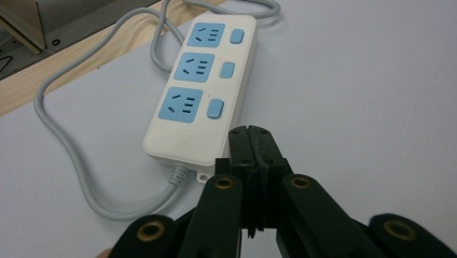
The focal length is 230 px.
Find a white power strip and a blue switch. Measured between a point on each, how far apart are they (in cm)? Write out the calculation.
White power strip: pixel (198, 108), depth ≈ 20.4 cm
Blue switch: pixel (216, 103), depth ≈ 20.1 cm
Gap in the image plane ≈ 1.6 cm
Depth gap = 20.4 - 20.1 = 0.3 cm
Straight-line distance = sqrt(gap in the image plane^2 + depth gap^2) = sqrt(1.6^2 + 0.3^2) = 1.6 cm
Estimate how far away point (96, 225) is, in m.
0.202
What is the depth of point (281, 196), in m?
0.073
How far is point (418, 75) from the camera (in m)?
0.219
